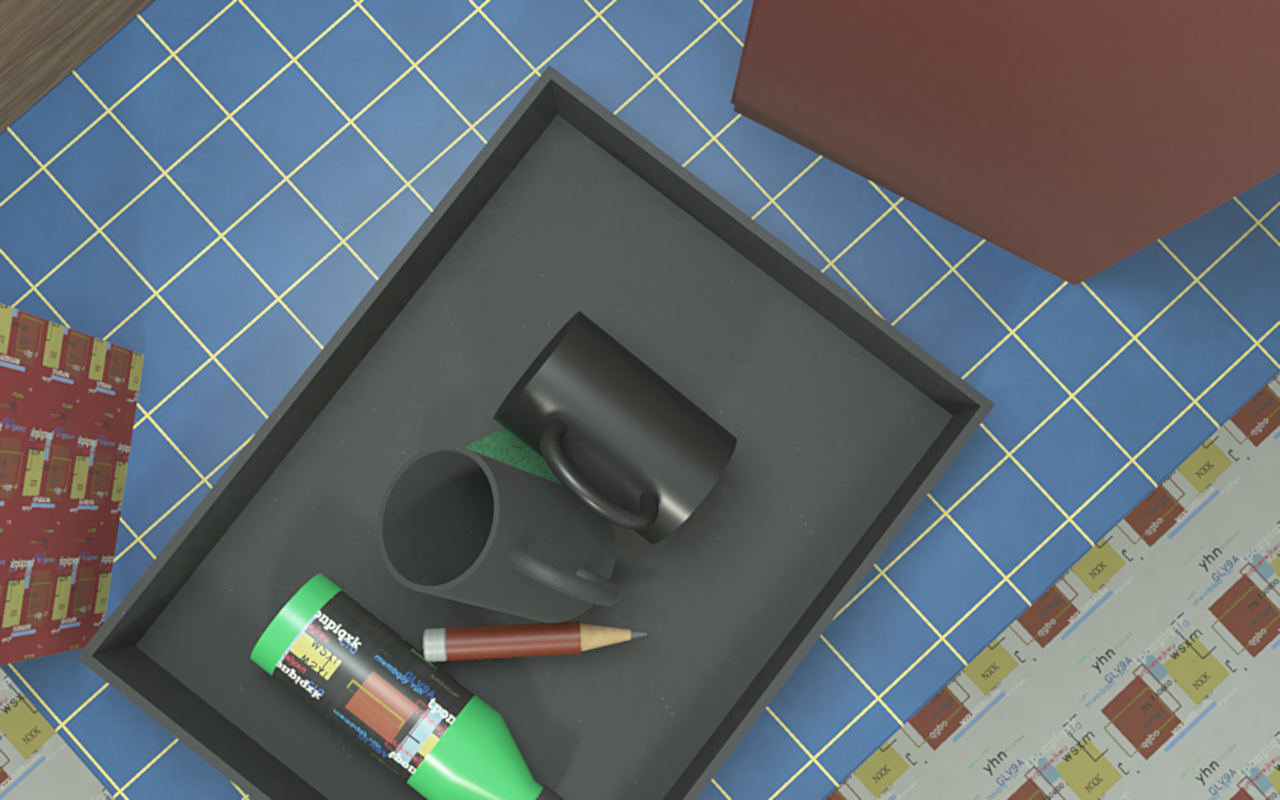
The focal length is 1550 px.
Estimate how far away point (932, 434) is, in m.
0.892
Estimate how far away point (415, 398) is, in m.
0.892
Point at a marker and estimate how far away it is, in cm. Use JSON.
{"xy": [520, 640], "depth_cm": 83.7}
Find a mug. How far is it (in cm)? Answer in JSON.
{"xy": [616, 431], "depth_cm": 78.4}
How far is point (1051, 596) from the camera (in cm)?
164.7
